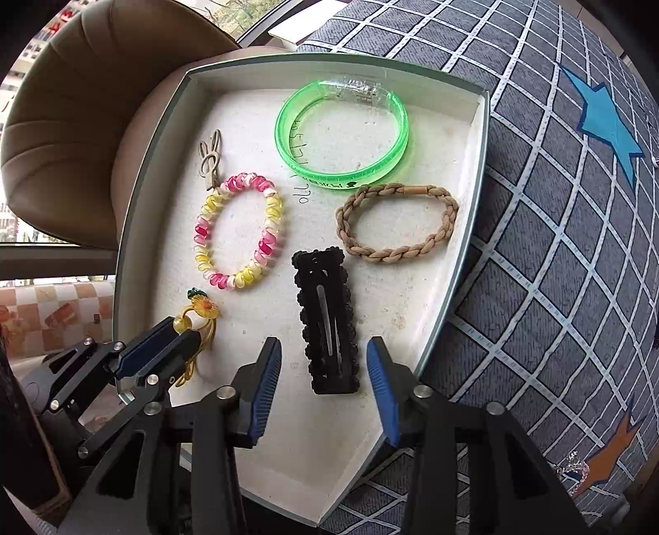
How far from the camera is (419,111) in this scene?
0.390ft

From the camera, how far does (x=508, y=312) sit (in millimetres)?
116

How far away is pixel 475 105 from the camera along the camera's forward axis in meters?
0.095

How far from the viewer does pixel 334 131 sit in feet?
0.434

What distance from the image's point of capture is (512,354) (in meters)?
0.116

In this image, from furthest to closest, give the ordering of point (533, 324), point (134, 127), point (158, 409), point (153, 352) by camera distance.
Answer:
point (134, 127), point (153, 352), point (533, 324), point (158, 409)

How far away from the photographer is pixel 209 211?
15.1cm

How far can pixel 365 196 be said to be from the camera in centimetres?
12.5

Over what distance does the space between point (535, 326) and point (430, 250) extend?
8.5cm

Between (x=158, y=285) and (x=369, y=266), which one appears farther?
(x=158, y=285)

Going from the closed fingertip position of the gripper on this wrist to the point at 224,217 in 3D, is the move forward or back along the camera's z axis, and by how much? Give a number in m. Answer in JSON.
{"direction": "forward", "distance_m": 0.024}

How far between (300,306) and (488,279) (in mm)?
108

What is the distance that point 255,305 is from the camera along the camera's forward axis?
0.150 meters

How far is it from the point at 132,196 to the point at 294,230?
129 millimetres

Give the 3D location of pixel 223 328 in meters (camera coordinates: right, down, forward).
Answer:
(-0.066, 0.031, 0.158)

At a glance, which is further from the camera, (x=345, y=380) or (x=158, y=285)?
(x=158, y=285)

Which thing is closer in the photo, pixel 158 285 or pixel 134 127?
pixel 158 285

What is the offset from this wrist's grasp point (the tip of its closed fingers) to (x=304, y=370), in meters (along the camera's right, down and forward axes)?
(-0.012, 0.017, 0.016)

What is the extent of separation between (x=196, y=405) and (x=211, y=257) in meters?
0.110

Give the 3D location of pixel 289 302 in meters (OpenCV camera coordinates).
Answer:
(-0.019, 0.012, 0.144)

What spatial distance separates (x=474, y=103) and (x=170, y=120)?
0.206m

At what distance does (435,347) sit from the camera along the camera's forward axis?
0.129m

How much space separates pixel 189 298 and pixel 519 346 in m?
0.215

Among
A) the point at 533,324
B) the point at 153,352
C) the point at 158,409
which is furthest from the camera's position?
the point at 153,352

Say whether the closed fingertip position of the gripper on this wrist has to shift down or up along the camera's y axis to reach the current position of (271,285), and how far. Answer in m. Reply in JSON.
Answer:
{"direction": "up", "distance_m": 0.034}

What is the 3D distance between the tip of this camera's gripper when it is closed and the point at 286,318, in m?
0.031

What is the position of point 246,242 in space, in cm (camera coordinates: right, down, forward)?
(-4.7, -2.4, 15.0)
